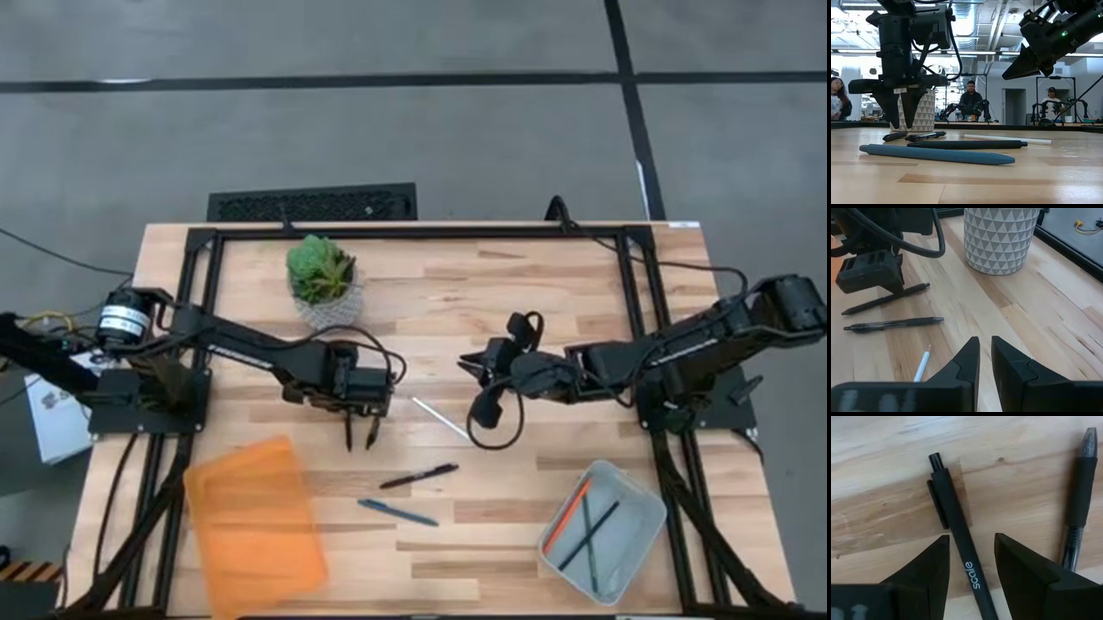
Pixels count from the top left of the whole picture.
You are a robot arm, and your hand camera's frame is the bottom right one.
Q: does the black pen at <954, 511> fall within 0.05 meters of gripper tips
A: yes
